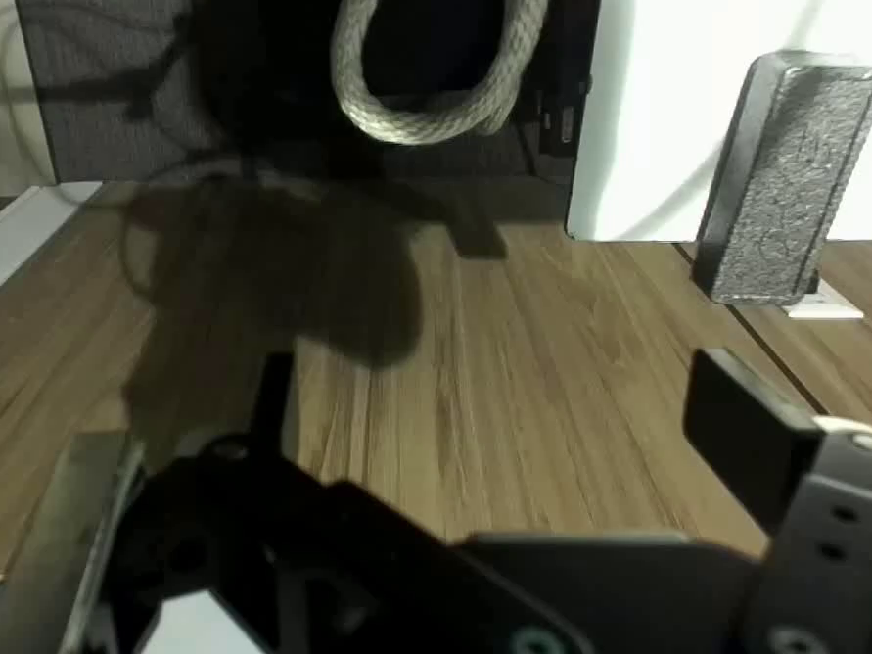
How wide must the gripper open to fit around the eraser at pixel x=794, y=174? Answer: 6.5 cm.
